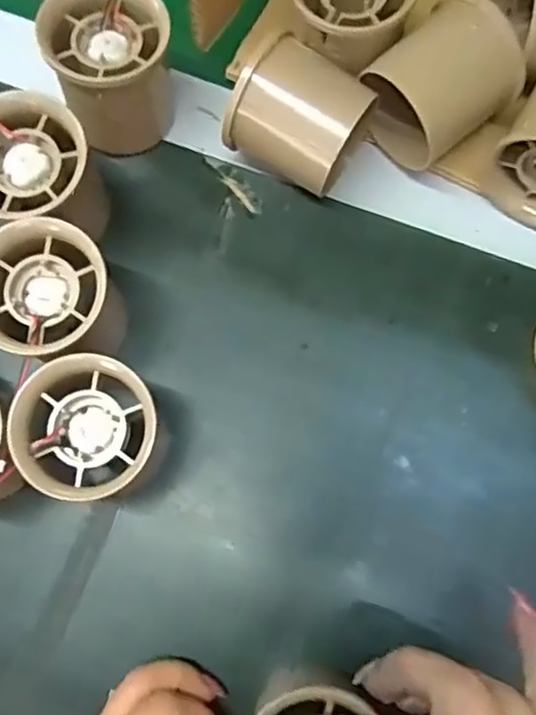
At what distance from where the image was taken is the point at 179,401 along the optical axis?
0.30 metres

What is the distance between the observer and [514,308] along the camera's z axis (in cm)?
30.6

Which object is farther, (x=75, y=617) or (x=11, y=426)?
(x=75, y=617)

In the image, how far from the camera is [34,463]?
0.24 metres

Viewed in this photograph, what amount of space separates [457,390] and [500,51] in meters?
0.15

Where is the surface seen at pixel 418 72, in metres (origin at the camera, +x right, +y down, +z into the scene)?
(0.064, -0.122, 0.286)

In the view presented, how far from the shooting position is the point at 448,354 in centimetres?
30.2

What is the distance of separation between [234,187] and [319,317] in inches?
3.03

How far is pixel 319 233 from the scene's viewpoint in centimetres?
31.3

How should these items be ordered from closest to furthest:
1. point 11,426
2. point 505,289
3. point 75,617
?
point 11,426
point 75,617
point 505,289

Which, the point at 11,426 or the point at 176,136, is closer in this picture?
the point at 11,426

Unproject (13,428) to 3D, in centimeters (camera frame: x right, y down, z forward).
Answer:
(-9.8, 2.7, 24.6)

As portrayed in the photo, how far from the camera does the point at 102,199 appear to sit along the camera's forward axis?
316 millimetres

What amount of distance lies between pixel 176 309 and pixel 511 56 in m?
0.18

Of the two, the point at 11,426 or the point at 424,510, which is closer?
the point at 11,426

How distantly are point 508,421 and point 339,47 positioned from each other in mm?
183

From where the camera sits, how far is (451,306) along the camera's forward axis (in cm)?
30.4

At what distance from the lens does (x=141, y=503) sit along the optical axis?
288 millimetres

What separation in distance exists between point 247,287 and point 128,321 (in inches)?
2.30

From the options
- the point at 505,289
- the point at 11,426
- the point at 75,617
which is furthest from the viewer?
the point at 505,289

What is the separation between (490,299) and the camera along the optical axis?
0.31m

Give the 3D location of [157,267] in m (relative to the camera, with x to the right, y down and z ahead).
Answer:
(-0.052, -0.042, 0.310)

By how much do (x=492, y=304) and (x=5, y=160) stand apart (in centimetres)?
22.5
